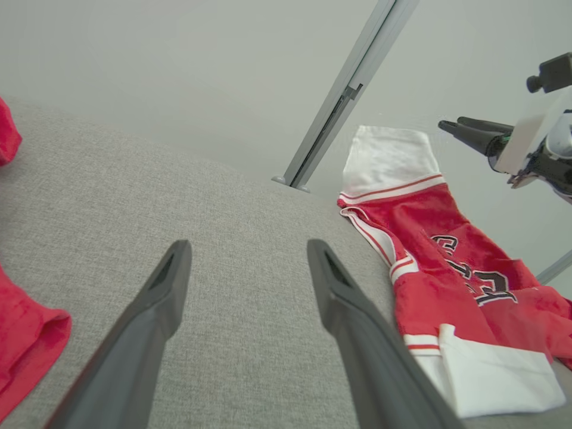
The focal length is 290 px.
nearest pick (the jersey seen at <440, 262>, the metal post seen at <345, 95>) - the jersey
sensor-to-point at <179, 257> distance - 0.09 m
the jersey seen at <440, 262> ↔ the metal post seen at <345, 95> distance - 0.48 m
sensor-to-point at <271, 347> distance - 0.18 m
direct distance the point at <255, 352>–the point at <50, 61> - 0.70 m
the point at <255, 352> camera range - 0.17 m
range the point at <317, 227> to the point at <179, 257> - 0.26 m
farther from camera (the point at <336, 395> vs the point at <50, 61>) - the point at <50, 61>
